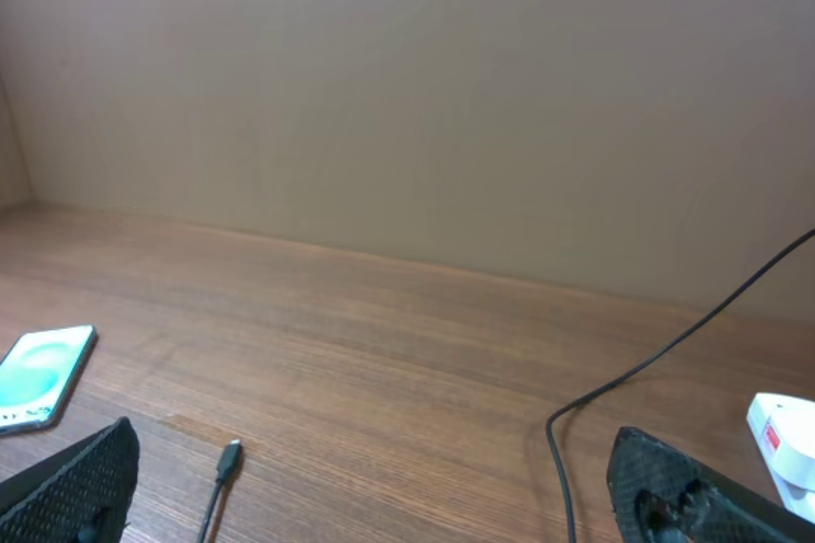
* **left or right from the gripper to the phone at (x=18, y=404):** Left.
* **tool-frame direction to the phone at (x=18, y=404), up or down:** Down.
